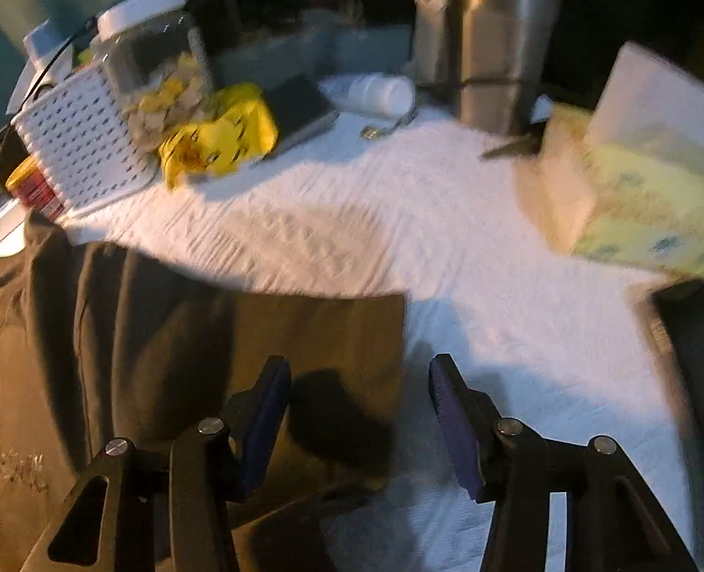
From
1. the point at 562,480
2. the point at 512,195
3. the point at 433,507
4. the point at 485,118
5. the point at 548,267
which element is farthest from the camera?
the point at 485,118

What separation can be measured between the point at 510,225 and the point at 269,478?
166mm

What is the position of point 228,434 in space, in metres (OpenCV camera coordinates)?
(-0.031, 0.038, 0.076)

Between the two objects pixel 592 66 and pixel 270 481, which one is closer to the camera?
pixel 270 481

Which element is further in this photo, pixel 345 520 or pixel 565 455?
pixel 345 520

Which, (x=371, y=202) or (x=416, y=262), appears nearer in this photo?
(x=416, y=262)

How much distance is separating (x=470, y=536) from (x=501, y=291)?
0.346 feet

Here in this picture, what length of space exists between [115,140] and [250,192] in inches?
4.82

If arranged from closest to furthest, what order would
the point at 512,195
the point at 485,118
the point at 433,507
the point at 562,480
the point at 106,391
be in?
the point at 562,480, the point at 433,507, the point at 106,391, the point at 512,195, the point at 485,118

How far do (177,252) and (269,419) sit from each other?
0.130 m

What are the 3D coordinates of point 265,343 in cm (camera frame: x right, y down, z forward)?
(-3.7, 2.5, 13.8)

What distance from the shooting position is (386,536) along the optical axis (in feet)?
0.303

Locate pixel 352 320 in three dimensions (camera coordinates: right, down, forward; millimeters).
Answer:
(0, 15, 141)

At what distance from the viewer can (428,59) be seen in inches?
8.09

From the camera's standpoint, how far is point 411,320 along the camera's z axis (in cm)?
14.1

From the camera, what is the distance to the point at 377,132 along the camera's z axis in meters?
0.226

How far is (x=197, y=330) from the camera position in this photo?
0.452ft

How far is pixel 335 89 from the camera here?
0.239 m

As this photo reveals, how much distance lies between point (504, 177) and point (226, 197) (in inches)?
7.01

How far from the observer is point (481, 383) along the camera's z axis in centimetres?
12.1

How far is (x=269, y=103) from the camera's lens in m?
0.227

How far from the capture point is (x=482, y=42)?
0.552 ft

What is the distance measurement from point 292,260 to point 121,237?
0.447 feet
